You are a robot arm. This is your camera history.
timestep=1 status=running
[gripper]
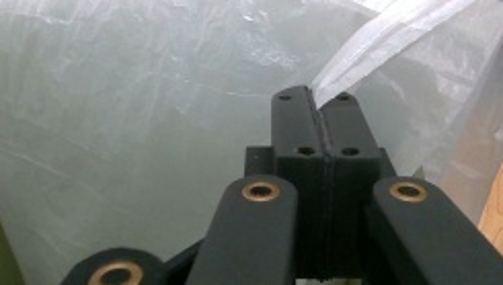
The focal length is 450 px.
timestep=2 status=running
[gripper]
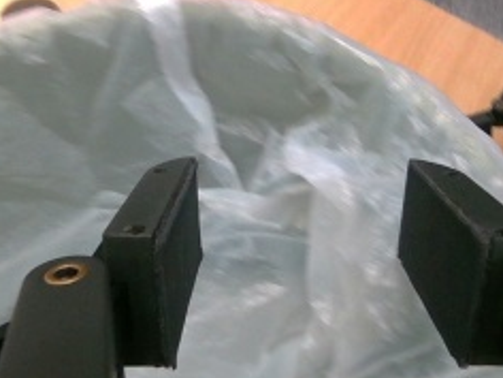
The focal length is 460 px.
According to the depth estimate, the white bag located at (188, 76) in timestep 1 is 157 mm from the camera.
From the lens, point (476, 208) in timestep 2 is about 83 mm away.
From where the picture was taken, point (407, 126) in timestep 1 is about 124 mm away.
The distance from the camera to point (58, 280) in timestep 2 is 73 mm.
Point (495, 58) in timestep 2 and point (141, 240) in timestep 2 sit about 446 mm from each other.
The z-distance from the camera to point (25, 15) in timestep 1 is 179 mm.
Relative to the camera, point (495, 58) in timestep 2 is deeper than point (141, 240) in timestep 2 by 349 mm.
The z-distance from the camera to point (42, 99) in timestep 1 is 181 mm.
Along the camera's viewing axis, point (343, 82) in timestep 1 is 114 mm out.
